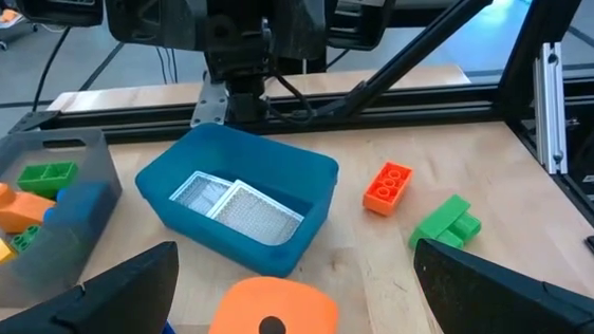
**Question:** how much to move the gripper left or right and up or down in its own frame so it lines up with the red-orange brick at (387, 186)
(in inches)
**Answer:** right 4.9, then down 2.7

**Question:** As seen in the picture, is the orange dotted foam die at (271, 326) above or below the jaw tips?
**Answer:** below

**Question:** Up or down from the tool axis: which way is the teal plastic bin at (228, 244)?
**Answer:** down

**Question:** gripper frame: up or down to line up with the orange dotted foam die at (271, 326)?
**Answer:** down

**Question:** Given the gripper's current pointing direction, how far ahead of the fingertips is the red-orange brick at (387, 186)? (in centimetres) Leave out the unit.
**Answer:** 25.8

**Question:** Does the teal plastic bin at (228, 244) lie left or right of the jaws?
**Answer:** left

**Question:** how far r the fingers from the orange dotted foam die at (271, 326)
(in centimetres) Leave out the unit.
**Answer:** 12.7

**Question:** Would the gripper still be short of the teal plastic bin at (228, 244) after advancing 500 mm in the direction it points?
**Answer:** no

